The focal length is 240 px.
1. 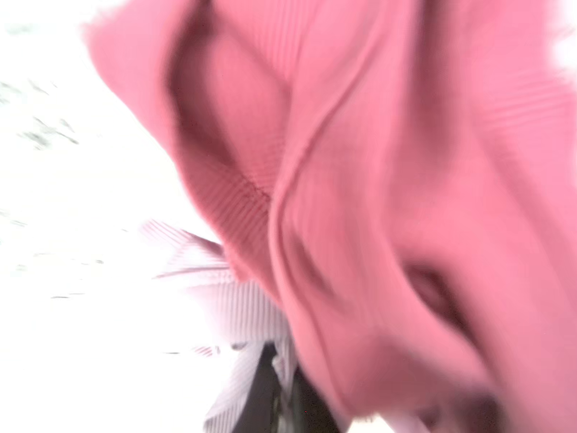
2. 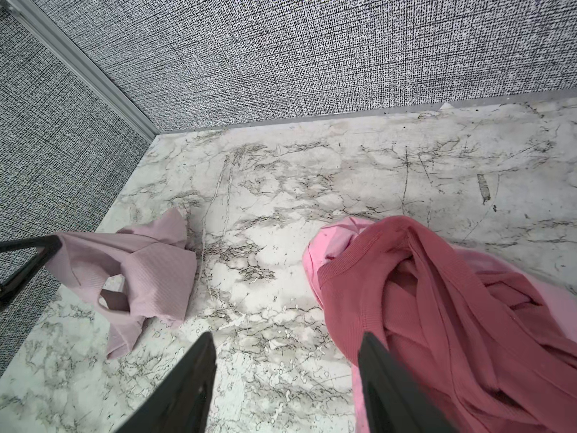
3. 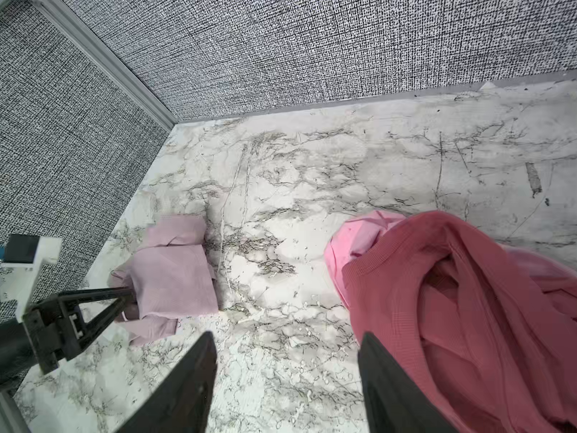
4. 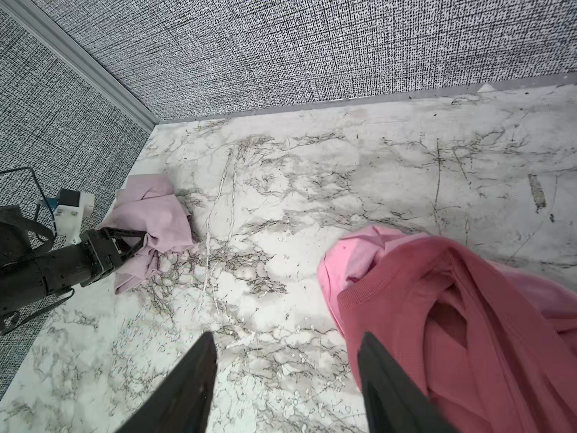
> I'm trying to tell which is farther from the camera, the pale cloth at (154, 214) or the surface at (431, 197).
I'd go with the pale cloth at (154, 214).
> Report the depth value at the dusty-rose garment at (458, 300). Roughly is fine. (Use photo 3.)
I'd say 190 mm.
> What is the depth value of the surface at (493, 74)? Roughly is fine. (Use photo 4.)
That's 349 mm.
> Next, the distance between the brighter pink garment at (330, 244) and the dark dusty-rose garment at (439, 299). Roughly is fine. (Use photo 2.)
I get 142 mm.
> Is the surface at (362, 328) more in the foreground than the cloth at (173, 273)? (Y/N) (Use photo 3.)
Y
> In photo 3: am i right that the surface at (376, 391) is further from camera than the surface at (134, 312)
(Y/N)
N
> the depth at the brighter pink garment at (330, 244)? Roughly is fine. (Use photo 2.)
The depth is 317 mm.
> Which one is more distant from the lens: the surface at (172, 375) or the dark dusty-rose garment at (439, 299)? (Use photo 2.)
The dark dusty-rose garment at (439, 299) is further.
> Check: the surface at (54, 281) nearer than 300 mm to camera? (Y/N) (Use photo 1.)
Y
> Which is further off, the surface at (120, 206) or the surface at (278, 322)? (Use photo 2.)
The surface at (120, 206) is more distant.
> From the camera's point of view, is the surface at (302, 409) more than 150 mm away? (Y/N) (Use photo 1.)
N
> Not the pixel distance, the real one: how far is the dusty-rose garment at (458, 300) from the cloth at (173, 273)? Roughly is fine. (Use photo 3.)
Approximately 369 mm.
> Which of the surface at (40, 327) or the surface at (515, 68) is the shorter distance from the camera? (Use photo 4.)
Closer: the surface at (515, 68)
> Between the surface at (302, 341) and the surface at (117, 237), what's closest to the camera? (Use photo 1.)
Closer: the surface at (302, 341)
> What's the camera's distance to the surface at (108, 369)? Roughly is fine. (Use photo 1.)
The depth is 153 mm.
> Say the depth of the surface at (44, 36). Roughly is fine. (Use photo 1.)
187 mm.
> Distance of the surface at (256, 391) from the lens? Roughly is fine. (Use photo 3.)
The camera is 318 mm from the surface at (256, 391).
